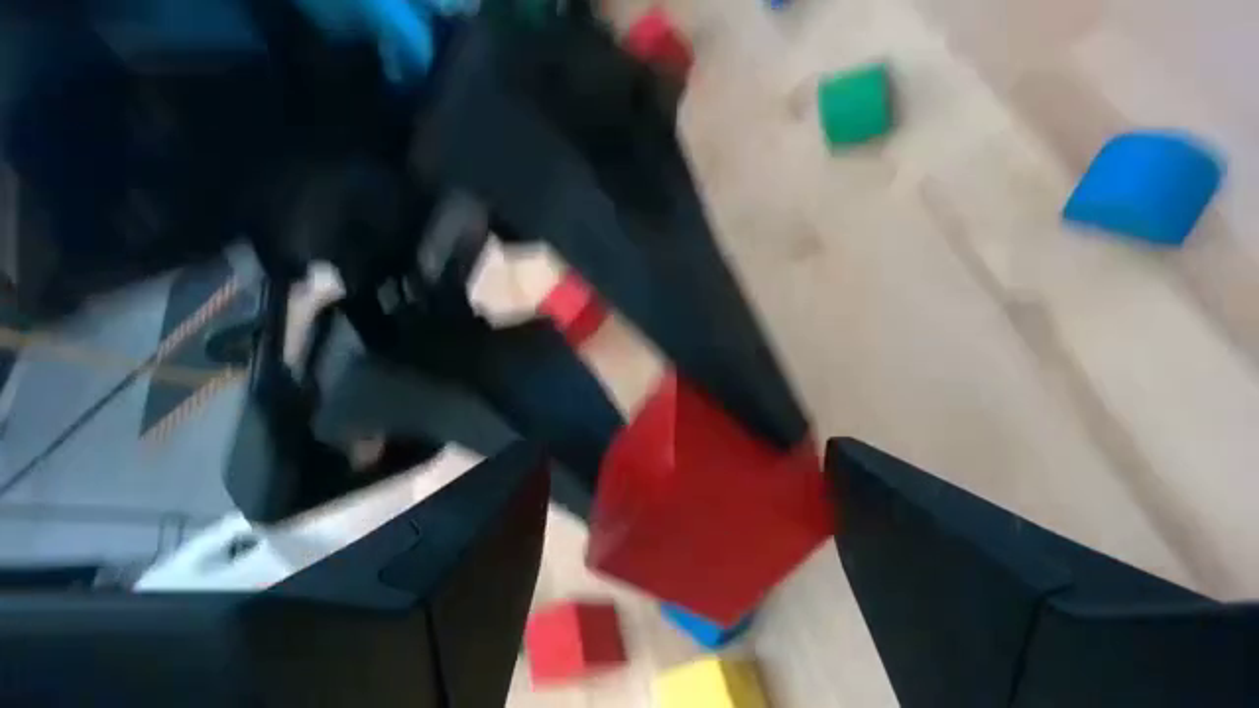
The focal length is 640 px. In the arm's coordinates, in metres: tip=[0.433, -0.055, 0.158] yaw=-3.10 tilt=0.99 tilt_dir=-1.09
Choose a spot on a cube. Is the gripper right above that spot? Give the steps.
Cube: at (709, 500)
Where the gripper would land: (693, 471)
Gap right in the image ≈ 0.007 m
Gap up in the image ≈ -0.008 m
Image right, in the arm's axes = (cos(yaw), sin(yaw)) = (cos(-3.10), sin(-3.10)) = (-0.999, -0.042)
Image up, in the arm's axes = (-sin(yaw), cos(yaw)) = (0.042, -0.999)
Move = gap right * image right + gap up * image up = 0.007 * (-0.999, -0.042) + (-0.008) * (0.042, -0.999) = (-0.007, 0.008) m
Target = tip + move = (0.433, -0.055) + (-0.007, 0.008) = (0.426, -0.047) m
Distance to move = sqrt((-0.007)^2 + 0.008^2) = 0.011 m
Lined up (within 0.02 m)? 0.011 < 0.02, so yes
